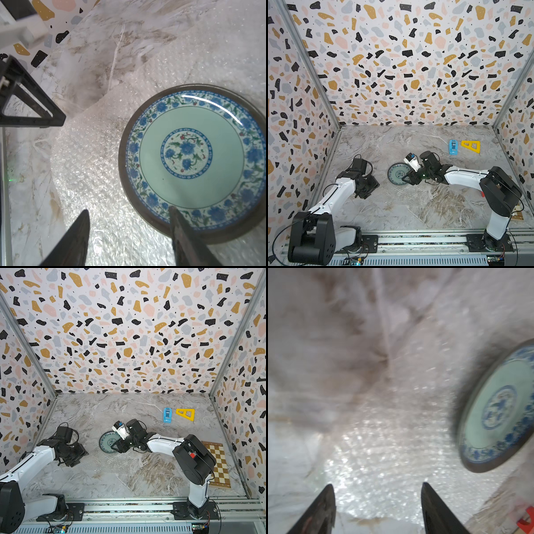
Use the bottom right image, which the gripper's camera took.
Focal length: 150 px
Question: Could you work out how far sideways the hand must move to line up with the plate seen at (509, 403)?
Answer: 17 cm right

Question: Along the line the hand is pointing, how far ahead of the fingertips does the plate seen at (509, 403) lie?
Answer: ~11 cm

